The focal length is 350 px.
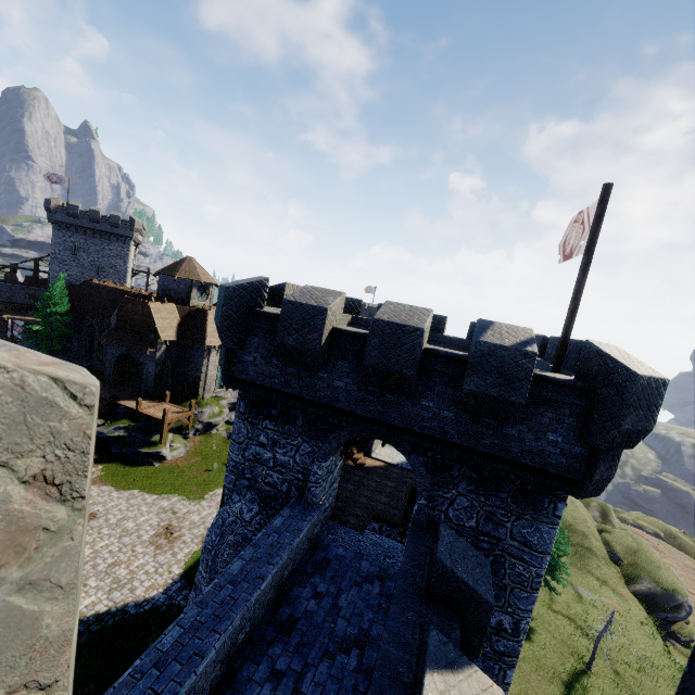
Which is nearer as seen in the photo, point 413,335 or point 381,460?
point 413,335

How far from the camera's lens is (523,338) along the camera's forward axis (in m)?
8.21

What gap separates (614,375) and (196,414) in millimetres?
33446

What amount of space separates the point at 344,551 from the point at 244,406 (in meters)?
5.38

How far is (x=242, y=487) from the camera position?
11.5 meters

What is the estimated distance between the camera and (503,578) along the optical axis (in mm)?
9141

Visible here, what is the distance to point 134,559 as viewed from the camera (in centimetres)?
1997

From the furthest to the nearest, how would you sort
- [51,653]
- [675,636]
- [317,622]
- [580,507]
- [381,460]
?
[580,507] → [675,636] → [381,460] → [317,622] → [51,653]

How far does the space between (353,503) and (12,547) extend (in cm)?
1433

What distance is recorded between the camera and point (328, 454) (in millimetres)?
10391

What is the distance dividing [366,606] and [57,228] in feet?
210

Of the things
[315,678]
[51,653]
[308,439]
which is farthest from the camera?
[308,439]

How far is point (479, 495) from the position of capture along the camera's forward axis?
9188 mm

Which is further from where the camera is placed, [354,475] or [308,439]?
[354,475]

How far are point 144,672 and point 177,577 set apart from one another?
17.4 meters

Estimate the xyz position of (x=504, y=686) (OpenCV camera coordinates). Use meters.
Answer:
(4.23, 9.16, 9.38)

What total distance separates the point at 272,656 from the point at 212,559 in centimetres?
486

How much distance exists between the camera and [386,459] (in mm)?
18406

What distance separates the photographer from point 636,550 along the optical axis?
123ft

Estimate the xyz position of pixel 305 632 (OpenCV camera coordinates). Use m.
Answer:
(-0.93, 6.34, 7.73)

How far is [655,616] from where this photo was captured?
102ft

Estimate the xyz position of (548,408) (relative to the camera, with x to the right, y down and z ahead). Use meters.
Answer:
(4.70, 1.43, 8.10)

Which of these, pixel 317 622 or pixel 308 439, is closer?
pixel 317 622
